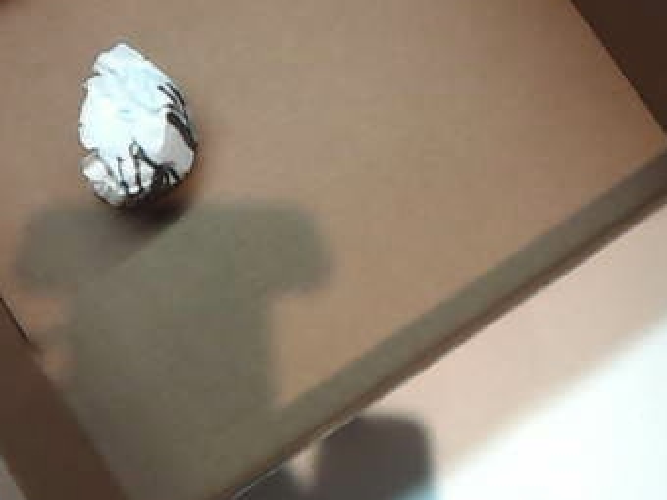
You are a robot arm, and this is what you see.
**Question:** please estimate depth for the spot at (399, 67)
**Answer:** 27.5 cm.

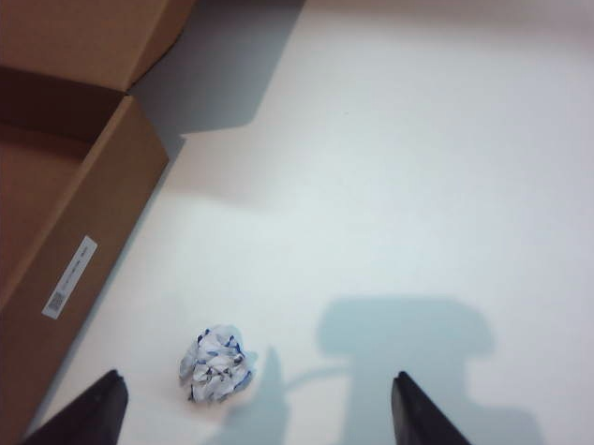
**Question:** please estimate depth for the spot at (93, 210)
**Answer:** 22.2 cm.

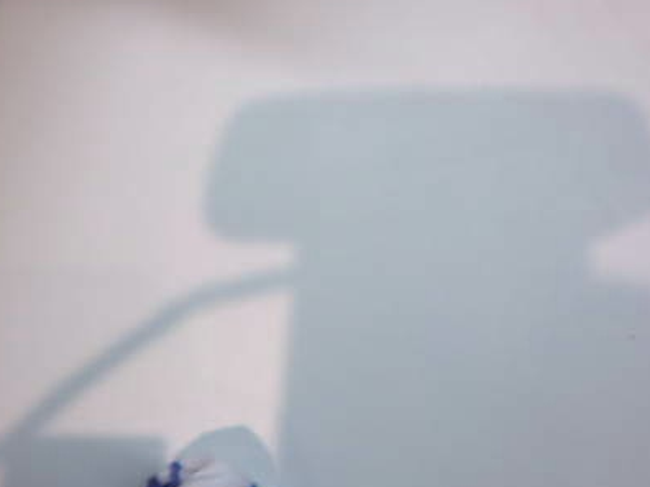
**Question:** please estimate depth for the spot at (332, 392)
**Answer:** 13.7 cm.

